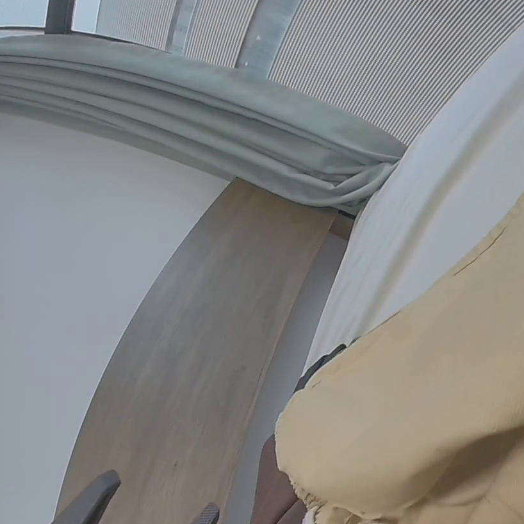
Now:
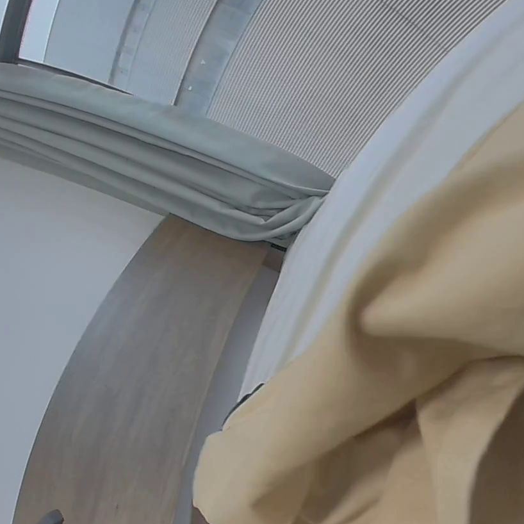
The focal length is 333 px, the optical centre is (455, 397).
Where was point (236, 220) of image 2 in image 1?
[304, 185]
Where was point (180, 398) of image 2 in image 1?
[246, 360]
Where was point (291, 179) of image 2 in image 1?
[361, 144]
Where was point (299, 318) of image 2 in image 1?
[384, 278]
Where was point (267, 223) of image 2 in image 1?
[336, 189]
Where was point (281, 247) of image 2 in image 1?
[349, 214]
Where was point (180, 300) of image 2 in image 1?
[247, 263]
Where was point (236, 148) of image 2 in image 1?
[305, 112]
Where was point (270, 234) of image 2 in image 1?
[339, 200]
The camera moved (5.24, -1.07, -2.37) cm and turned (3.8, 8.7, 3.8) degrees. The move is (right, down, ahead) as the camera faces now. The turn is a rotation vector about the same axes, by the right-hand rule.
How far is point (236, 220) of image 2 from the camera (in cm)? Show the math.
Match in image 1: (304, 185)
Lens distortion: too large to triangulate
Depth by eye: about 88.7 cm
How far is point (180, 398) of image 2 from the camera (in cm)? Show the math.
Match in image 1: (246, 360)
Lens distortion: too large to triangulate
Depth by eye: about 71.1 cm
